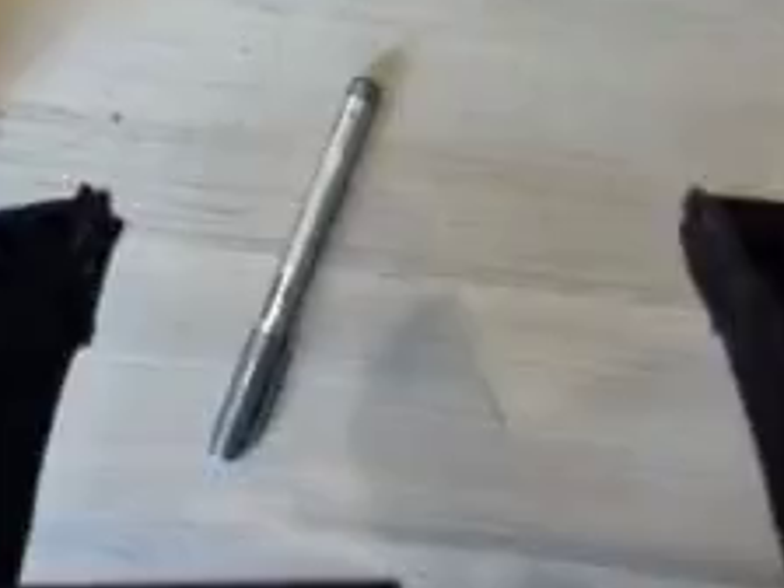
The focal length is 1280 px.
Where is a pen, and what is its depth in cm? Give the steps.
Location: (299, 260)
Opposite edges: (229, 459), (375, 61)
Size in the image = sqrt((375 - 229)**2 + (459 - 61)**2) = 424 px
Actual size ~ 15.0 cm
Distance from the camera = focal length * actual size / size in the image = 1280 * 15.0 / 424 = 45.3 cm
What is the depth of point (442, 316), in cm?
45.0
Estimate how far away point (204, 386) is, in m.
0.453
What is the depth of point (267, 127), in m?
0.470
